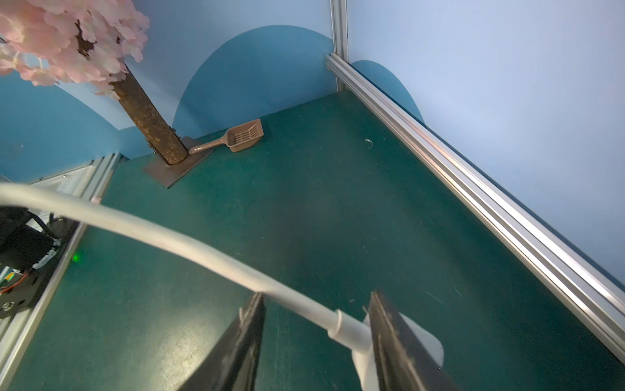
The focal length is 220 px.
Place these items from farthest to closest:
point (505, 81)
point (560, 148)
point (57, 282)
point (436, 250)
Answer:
point (57, 282), point (436, 250), point (505, 81), point (560, 148)

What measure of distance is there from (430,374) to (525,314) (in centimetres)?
33.6

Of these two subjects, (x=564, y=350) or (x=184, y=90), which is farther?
(x=184, y=90)

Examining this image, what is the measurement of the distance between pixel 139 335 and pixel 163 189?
1.013 ft

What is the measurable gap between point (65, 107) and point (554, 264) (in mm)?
986

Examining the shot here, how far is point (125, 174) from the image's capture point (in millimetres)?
609

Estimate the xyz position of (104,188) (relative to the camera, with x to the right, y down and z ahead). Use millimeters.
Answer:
(-551, 11, 578)

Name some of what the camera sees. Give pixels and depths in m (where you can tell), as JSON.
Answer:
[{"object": "brown scoop", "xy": [243, 135], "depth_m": 0.634}, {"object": "plug", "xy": [354, 335]}]

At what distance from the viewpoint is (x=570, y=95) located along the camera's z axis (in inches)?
8.77

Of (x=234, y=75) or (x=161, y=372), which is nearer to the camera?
(x=161, y=372)

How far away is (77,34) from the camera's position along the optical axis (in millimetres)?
348

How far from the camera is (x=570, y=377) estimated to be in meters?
0.229

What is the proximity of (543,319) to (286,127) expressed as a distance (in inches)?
23.57

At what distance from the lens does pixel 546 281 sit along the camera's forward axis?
0.761 feet

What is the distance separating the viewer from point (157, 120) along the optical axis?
19.94 inches

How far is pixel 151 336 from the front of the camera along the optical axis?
320 mm

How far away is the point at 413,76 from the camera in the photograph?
1.395 ft

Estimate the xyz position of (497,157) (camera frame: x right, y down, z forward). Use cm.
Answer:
(26.5, -3.5, 31.3)
